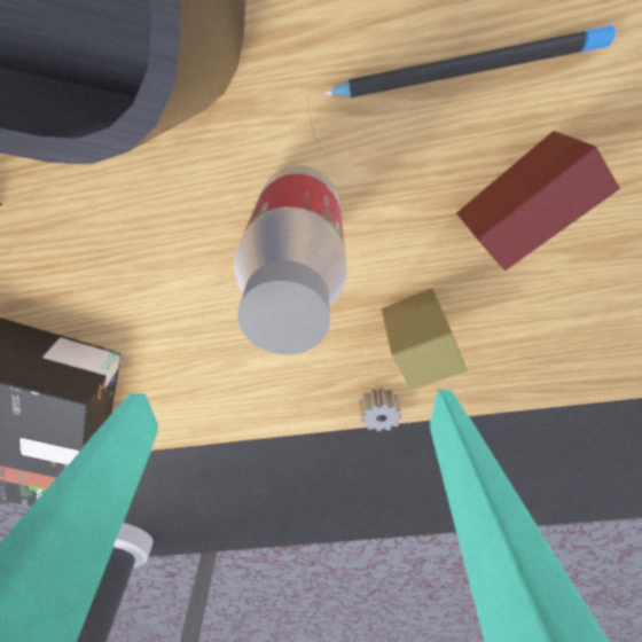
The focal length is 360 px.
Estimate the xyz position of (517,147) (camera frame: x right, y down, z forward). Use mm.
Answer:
(98, -87, 182)

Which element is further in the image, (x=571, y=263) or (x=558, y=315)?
(x=558, y=315)

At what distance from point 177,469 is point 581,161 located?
1.278ft

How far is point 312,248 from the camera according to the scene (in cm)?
12.6

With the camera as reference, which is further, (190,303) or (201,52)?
(190,303)

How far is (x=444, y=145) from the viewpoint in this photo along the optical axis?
0.594 ft

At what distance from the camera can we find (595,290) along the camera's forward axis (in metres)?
0.232

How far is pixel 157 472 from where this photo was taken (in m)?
0.364

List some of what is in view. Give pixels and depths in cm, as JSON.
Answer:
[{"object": "block", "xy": [422, 339], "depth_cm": 20.1}, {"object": "box", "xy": [48, 405], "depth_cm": 22.6}, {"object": "gear", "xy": [380, 409], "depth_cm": 27.6}, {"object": "bottle", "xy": [291, 261], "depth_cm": 11.9}, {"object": "pen", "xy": [477, 62], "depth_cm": 15.5}]

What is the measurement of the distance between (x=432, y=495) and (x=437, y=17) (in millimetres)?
399

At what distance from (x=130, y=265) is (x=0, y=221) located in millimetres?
70

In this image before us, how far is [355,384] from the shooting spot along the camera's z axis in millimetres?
285

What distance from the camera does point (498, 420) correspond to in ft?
1.023

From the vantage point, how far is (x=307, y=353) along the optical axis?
265mm

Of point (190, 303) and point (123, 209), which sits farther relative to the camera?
point (190, 303)

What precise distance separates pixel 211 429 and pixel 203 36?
0.937ft

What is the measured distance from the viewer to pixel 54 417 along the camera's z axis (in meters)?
0.234

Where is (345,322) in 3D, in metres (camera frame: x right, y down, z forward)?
(0.017, 0.001, 0.248)
